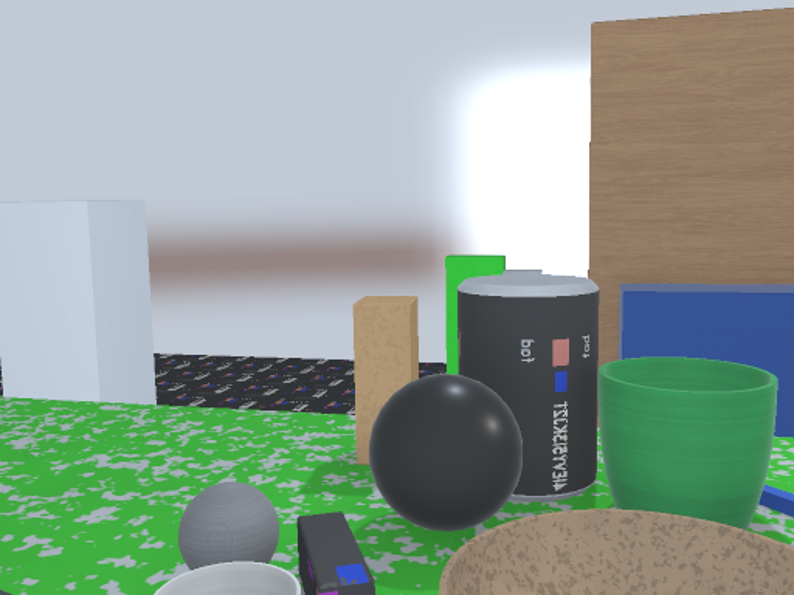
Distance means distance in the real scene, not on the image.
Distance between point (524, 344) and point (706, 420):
8.9 cm
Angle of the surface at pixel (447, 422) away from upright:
39 deg
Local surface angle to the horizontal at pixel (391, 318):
90 deg
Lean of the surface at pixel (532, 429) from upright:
0 deg
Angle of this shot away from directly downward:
83 deg
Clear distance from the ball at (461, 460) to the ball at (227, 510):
4.9 cm
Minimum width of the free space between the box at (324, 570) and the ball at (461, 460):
2.7 cm
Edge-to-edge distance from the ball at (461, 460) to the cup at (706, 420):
4.0 cm
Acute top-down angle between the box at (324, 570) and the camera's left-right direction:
76 deg
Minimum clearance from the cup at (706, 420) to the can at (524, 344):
0.6 cm
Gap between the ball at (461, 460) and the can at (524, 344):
0.3 cm
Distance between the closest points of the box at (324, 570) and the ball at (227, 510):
0.7 cm
